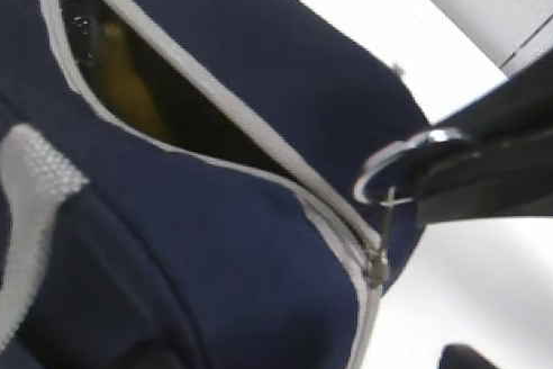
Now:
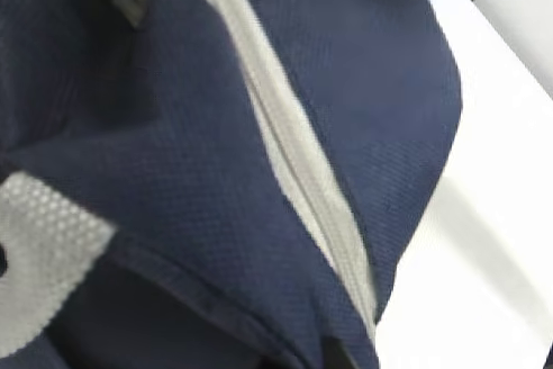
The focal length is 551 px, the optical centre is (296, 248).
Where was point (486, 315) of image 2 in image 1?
[522, 364]
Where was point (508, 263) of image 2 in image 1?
[545, 314]
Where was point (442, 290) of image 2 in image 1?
[476, 339]
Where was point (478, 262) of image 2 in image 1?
[513, 313]
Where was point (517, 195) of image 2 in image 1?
out of view
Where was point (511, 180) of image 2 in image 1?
[547, 234]
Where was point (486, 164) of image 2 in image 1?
[520, 219]
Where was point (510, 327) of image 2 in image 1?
out of view
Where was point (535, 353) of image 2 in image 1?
out of view
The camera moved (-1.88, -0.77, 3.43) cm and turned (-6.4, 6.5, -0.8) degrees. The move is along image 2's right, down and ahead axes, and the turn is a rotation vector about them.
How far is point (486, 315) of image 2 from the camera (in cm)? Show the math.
Same point in image 1: (522, 364)
Lens distortion: small
Without the rotation = (522, 364) rotated by (6.4, -6.5, 0.8) degrees = (448, 300)
Shift in x = 448 - 486 = -38 px
Pixels from centre = 448 - 296 = 152 px
Depth = (focal length × move right - pixels from centre × move ahead) / shift = (551 × (-1.88) - 152 × 3.43) / (-38) = (-1035.88 - 521.36) / (-38) = -1557.24 / (-38) = 41.0 cm
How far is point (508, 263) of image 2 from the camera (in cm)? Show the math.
Same point in image 1: (545, 314)
Lens distortion: small
Without the rotation = (545, 314) rotated by (6.4, -6.5, 0.8) degrees = (471, 253)
Shift in x = 471 - 508 = -37 px
Pixels from centre = 471 - 296 = 175 px
Depth = (focal length × move right - pixels from centre × move ahead) / shift = (551 × (-1.88) - 175 × 3.43) / (-37) = (-1035.88 - 600.25) / (-37) = -1636.13 / (-37) = 44.2 cm
